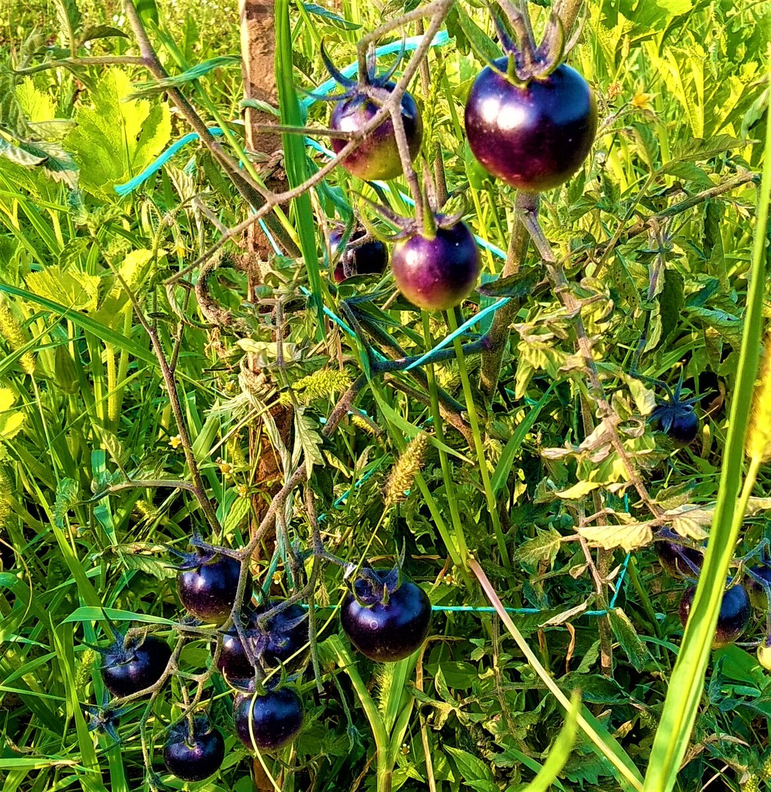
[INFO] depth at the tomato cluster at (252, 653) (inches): 22.8
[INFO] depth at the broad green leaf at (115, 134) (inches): 25.8
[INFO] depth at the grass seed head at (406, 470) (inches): 22.5
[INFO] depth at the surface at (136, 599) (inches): 30.1
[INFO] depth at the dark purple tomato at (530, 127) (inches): 17.9
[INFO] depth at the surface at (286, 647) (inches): 23.8
